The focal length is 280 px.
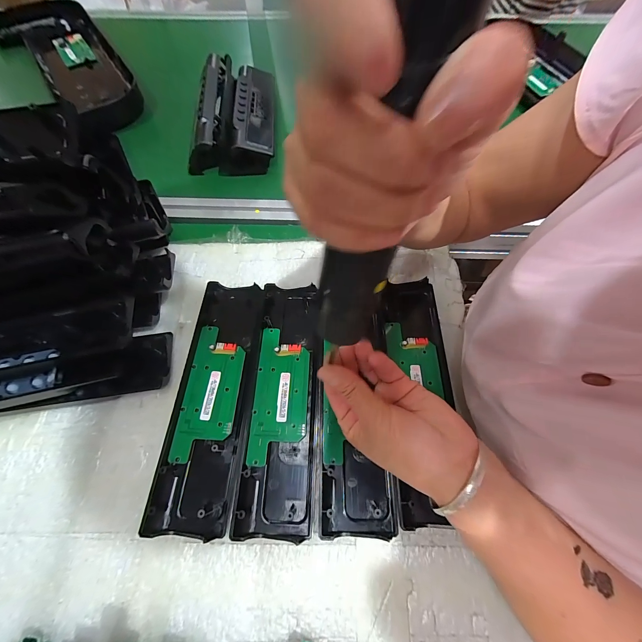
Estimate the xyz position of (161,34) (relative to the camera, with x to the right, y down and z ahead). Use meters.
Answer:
(-0.386, -0.693, 0.681)

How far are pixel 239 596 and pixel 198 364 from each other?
204mm

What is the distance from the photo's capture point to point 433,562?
0.24 meters

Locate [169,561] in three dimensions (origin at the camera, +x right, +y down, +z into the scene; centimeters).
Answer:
(-13.0, 20.7, 24.2)

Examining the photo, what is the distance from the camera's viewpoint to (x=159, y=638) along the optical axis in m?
0.22

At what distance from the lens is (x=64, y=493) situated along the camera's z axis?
26.3 centimetres

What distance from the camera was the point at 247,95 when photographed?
1.596ft

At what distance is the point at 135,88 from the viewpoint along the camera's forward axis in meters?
0.51

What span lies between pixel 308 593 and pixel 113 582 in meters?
0.16

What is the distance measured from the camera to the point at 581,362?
0.15 metres

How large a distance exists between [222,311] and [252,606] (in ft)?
0.90

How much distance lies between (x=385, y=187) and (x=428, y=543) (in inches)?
11.53

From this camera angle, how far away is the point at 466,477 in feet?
0.57

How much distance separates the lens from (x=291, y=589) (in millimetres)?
231

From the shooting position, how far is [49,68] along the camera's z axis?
57.7 cm

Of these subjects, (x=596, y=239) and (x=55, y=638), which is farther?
(x=55, y=638)

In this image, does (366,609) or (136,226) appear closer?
(366,609)

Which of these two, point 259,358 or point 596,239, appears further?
point 259,358

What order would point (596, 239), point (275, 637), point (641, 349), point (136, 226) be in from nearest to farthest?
point (641, 349) → point (596, 239) → point (275, 637) → point (136, 226)

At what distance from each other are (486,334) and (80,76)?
874 millimetres

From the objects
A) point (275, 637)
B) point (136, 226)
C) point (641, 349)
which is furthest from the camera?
point (136, 226)

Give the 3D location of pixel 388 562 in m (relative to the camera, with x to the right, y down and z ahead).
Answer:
(0.057, 0.204, 0.238)

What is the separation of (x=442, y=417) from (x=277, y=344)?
0.18 metres
